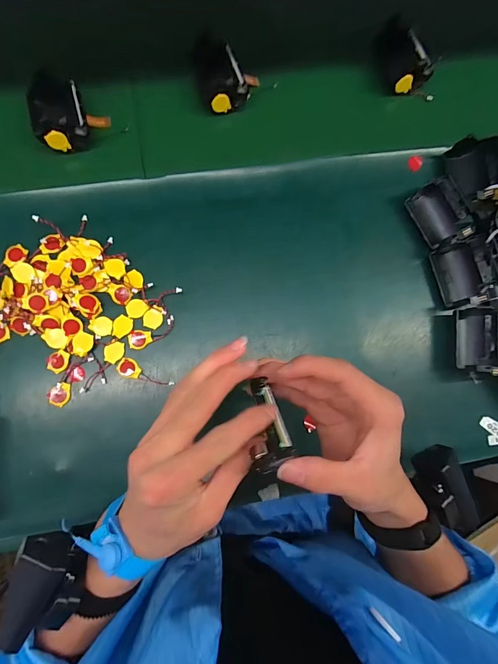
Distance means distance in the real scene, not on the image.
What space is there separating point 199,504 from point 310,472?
0.075 meters

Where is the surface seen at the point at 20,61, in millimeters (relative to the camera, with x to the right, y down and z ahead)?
(-587, -693, 893)

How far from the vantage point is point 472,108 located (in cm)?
49.7

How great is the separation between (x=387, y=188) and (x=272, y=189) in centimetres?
14.0

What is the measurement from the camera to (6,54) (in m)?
0.867

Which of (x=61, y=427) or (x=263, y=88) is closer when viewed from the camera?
(x=61, y=427)

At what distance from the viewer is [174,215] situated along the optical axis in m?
0.382

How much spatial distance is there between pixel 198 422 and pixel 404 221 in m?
0.339

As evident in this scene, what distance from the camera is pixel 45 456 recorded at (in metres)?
0.340

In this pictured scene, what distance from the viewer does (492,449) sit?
0.380m

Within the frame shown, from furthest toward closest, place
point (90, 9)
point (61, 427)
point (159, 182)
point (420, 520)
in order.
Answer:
point (90, 9)
point (159, 182)
point (61, 427)
point (420, 520)

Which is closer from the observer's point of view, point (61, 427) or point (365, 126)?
point (61, 427)

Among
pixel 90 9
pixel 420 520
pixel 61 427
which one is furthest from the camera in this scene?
pixel 90 9

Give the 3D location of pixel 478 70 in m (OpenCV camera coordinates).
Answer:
(0.307, -0.350, 0.478)

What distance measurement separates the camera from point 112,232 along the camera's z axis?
0.373 metres

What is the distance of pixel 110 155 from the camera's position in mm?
403

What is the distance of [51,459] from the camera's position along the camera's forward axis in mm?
340

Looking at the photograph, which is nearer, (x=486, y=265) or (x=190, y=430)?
(x=190, y=430)

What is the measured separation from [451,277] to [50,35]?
1127 millimetres

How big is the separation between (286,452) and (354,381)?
6.7 cm

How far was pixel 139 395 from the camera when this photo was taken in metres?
0.356

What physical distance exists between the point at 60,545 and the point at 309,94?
1.773 ft

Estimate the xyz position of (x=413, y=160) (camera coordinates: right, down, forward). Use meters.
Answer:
(0.195, -0.202, 0.419)
